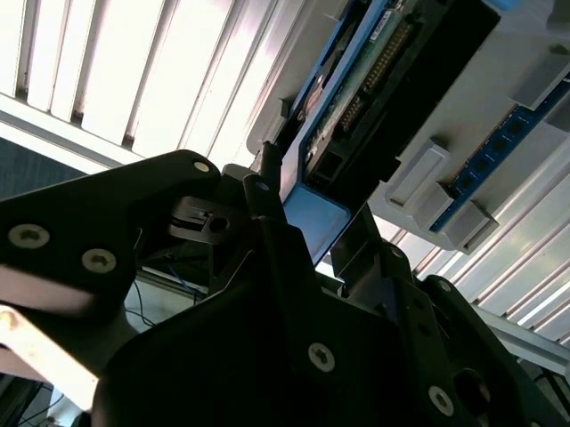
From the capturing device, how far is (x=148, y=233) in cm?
9.4

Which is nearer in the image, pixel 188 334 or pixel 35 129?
pixel 188 334

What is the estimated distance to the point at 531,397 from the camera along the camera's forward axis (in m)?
0.083

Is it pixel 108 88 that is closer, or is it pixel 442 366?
pixel 442 366

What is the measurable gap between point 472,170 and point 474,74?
0.218ft

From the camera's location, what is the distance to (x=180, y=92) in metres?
0.251

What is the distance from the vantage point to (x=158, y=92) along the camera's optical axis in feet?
0.825

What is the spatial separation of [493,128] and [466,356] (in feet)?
0.691

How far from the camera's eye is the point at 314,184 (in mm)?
116

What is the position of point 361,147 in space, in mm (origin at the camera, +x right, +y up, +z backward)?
(24, 20, -109)

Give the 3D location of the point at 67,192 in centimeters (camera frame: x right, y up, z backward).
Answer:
(-4.7, 0.4, -7.6)

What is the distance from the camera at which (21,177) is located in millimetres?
1220

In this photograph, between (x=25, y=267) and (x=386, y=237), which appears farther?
(x=386, y=237)

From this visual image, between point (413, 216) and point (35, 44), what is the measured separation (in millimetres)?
302

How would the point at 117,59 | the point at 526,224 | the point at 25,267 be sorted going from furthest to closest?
1. the point at 526,224
2. the point at 117,59
3. the point at 25,267

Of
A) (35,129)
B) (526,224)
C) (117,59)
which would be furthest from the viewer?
(526,224)

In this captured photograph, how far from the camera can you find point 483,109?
24.4 cm

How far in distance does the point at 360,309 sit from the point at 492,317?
346mm

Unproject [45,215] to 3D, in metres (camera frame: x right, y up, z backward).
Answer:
(-0.046, -0.001, -0.068)

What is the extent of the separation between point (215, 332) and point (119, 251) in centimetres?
2.5

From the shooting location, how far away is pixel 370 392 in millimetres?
68

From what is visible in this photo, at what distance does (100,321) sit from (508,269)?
14.23 inches

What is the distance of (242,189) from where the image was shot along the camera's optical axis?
0.371ft
